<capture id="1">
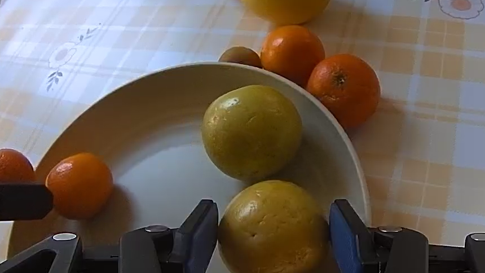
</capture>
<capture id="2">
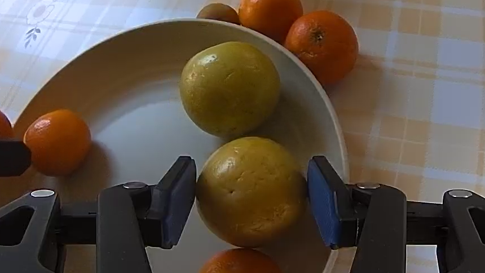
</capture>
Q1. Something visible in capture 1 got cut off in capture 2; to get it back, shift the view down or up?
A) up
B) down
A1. A) up

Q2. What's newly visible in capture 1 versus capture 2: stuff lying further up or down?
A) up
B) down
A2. A) up

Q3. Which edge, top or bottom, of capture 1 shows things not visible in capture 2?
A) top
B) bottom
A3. A) top

